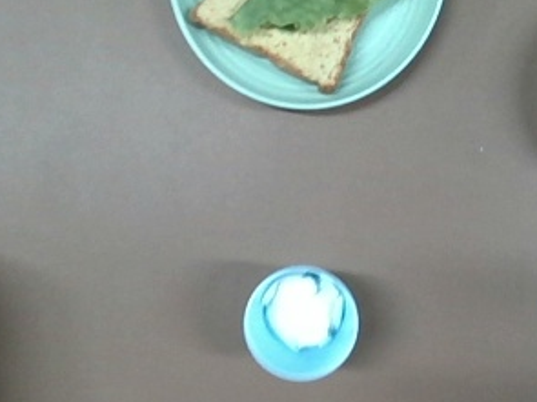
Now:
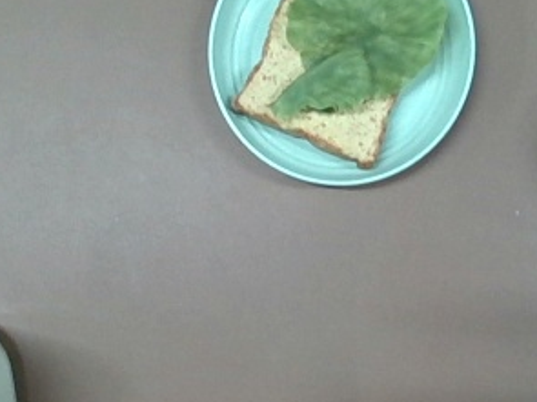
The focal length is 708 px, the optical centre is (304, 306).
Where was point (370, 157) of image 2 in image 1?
[331, 81]
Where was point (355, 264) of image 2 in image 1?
[312, 193]
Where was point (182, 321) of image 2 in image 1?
[132, 242]
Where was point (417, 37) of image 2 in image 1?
out of view
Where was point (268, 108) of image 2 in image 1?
[227, 22]
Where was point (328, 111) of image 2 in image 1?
[289, 29]
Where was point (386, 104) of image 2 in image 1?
[352, 25]
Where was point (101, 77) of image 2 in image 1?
out of view
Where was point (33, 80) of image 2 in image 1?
out of view
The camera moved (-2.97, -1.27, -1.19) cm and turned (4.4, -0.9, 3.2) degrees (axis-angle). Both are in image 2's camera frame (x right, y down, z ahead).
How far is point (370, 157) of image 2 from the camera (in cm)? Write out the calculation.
In image 1: (331, 81)
Lens distortion: small
With the camera's turn undone = (331, 81) rotated by (-4.4, 0.9, -3.2) degrees = (331, 138)
Disparity in x = 331 - 370 = -39 px
Pixels from centre = 331 - 304 = 27 px
Depth = (focal length * move right - pixels from centre * move ahead) / disparity = (708 * (-2.97) - 27 * (-1.19)) / (-39) = (-2102.76 - (-32.13)) / (-39) = -2070.63 / (-39) = 53.1 cm
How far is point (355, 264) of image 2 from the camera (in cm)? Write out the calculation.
In image 1: (312, 193)
Lens distortion: small
With the camera's turn undone = (312, 193) rotated by (-4.4, 0.9, -3.2) degrees = (318, 248)
Disparity in x = 318 - 355 = -37 px
Pixels from centre = 318 - 304 = 14 px
Depth = (focal length * move right - pixels from centre * move ahead) / disparity = (708 * (-2.97) - 14 * (-1.19)) / (-37) = (-2102.76 - (-16.66)) / (-37) = -2086.1 / (-37) = 56.4 cm
